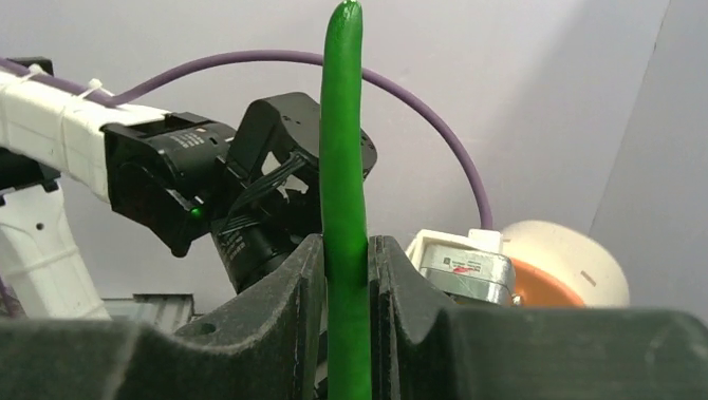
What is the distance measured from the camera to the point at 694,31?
0.676 metres

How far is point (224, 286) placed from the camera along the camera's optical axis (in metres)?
0.802

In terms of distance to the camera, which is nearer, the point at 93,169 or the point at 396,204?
the point at 93,169

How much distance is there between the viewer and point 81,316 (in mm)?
440

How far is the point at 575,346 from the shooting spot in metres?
0.032

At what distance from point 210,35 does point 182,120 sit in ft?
1.267

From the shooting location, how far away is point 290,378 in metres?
0.094

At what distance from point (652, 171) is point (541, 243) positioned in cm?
31.6

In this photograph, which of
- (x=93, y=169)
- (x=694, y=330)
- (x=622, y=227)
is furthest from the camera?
(x=622, y=227)

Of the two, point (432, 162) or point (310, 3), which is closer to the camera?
point (310, 3)

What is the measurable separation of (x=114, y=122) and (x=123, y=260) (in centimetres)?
52.6

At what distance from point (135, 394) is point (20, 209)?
461 millimetres

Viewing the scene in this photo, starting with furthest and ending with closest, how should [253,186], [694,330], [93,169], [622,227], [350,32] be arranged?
[622,227] → [93,169] → [253,186] → [350,32] → [694,330]

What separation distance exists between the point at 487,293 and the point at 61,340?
0.636 feet

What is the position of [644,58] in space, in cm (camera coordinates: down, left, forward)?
(-24.0, -49.2, 74.5)

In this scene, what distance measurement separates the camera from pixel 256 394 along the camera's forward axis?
68mm

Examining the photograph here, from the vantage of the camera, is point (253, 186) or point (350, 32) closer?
point (350, 32)

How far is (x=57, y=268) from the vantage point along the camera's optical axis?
431 millimetres

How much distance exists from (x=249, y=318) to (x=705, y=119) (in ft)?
2.637

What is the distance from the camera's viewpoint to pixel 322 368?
213mm

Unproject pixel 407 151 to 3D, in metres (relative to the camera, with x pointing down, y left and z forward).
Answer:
(-0.080, -0.088, 0.747)

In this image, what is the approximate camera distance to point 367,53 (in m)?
0.672

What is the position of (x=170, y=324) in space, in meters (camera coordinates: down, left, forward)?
(0.197, 0.290, 0.741)
